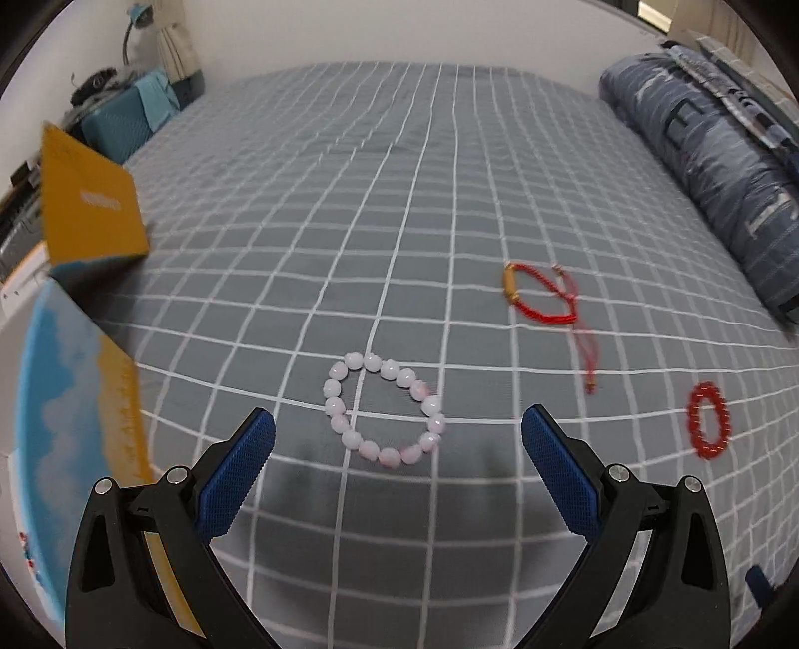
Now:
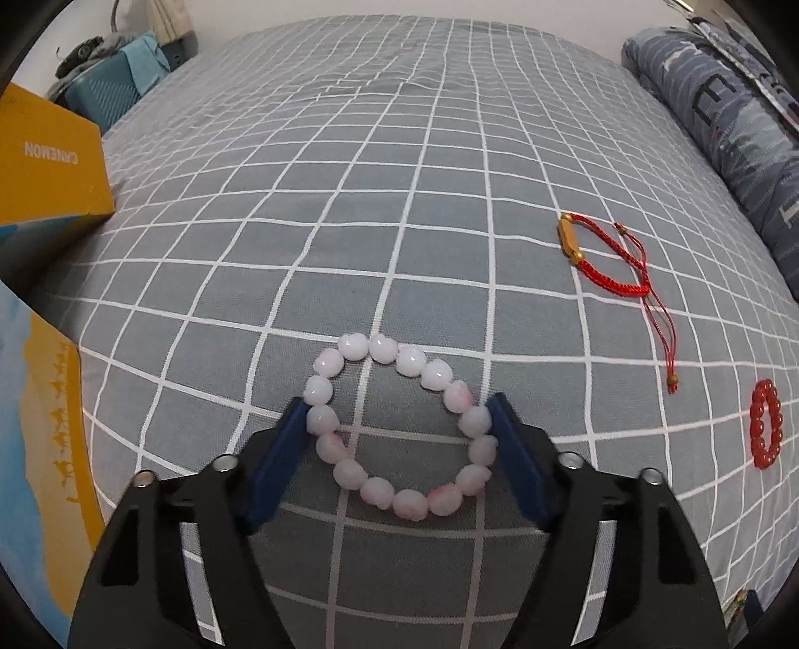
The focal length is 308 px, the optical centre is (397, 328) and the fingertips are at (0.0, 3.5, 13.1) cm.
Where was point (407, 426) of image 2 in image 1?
[387, 410]
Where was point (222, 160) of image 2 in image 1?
[245, 217]
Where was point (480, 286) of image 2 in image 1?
[438, 322]
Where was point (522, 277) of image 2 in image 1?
[469, 315]
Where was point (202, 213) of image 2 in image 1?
[237, 265]
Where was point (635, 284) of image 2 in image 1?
[563, 315]
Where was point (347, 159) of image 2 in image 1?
[347, 223]
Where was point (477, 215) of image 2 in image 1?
[441, 270]
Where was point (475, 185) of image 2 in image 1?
[443, 244]
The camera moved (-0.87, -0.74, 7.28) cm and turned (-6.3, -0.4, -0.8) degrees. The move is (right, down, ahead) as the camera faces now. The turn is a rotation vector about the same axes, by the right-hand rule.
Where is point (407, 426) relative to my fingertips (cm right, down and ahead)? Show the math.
Match in image 1: (387, 410)
Lens distortion: small
Without the rotation = (387, 410) rotated by (6.3, 0.4, 0.8) degrees = (388, 374)
Parallax in y = 374 − 426 = -52 px
Pixels from centre = 374 − 328 = 46 px
Depth = (focal length × move down − pixels from centre × move ahead) / parallax = (308 × (-0.74) − 46 × 7.28) / (-52) = (-227.92 − 334.88) / (-52) = -562.8 / (-52) = 10.8 cm
Right of the camera ≈ 0.4 cm
Down from the camera ≈ 3.6 cm
From the fingertips = (right, down, depth) − fingertips = (0.4, 3.6, 10.8) − (0.0, 3.5, 13.1) = (0.4, 0.1, -2.3) cm
Between the fingers? yes
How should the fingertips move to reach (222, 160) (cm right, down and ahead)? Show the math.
Match in image 1: (245, 217)
Lens distortion: too large to triangulate
Estimated depth ≈ 22.3 cm
Right of the camera ≈ -16.5 cm
Down from the camera ≈ -15.8 cm
From the fingertips = (right, down, depth) − fingertips = (-16.5, -15.8, 22.3) − (0.0, 3.5, 13.1) = (-16.5, -19.3, 9.2) cm
Between the fingers? no
